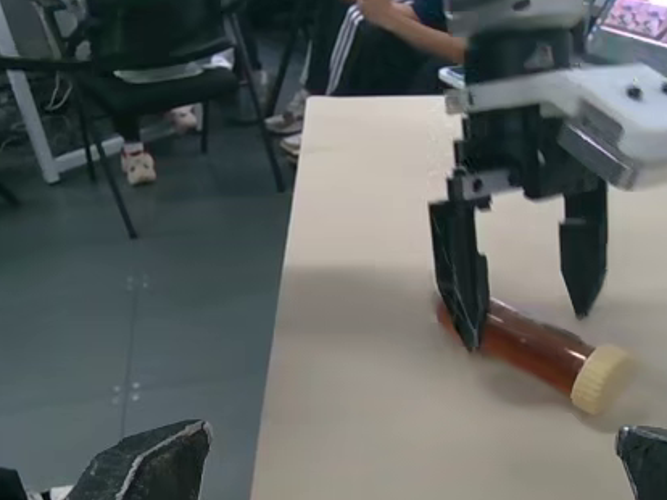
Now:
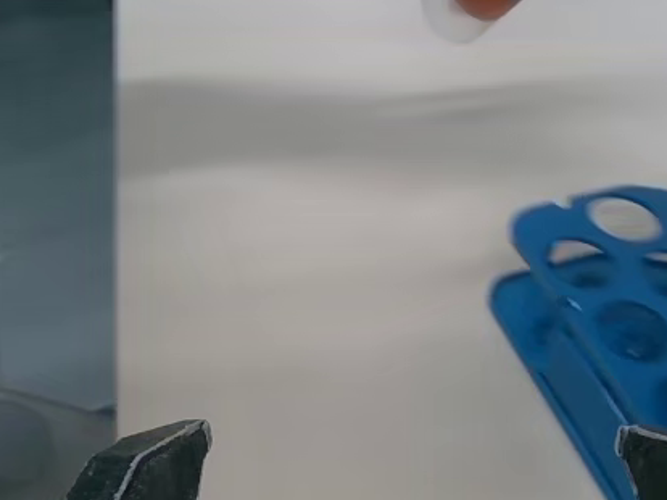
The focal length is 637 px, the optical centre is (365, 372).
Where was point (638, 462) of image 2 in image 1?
on the gripper
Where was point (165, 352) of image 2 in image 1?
out of view
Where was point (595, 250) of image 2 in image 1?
out of view
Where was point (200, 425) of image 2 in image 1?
on the gripper
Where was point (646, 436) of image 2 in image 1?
on the gripper
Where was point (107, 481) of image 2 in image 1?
on the gripper
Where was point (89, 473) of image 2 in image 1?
on the gripper
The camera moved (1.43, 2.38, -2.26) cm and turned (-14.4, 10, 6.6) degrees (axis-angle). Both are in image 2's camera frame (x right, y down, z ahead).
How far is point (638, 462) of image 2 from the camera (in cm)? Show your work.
Same point in image 1: it moves with the camera, so can't triangulate
Estimated depth ≈ 9.6 cm
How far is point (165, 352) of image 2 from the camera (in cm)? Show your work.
Same point in image 1: out of view, so can't triangulate
Estimated depth ≈ 26.4 cm
